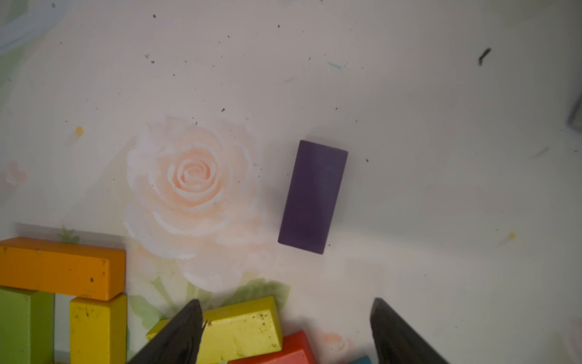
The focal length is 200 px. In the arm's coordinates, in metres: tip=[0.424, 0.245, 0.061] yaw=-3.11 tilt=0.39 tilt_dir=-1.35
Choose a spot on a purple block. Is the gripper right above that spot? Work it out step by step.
Purple block: pixel (313, 197)
Going straight down, the gripper lands at: (292, 258)
Gap right in the image ~ 0.013 m
Gap up in the image ~ 0.043 m
Image right, in the arm's axes = (cos(yaw), sin(yaw)) = (cos(-3.11), sin(-3.11)) = (-1.000, -0.032)
Image up, in the arm's axes = (-sin(yaw), cos(yaw)) = (0.032, -1.000)
Move = gap right * image right + gap up * image up = 0.013 * (-1.000, -0.032) + 0.043 * (0.032, -1.000) = (-0.012, -0.043) m
New position = tip + move = (0.424, 0.245) + (-0.012, -0.043) = (0.412, 0.202) m
Distance to move = sqrt((-0.012)**2 + (-0.043)**2) = 0.045 m
Lined up (within 0.02 m)? 0.045 >= 0.02, so no
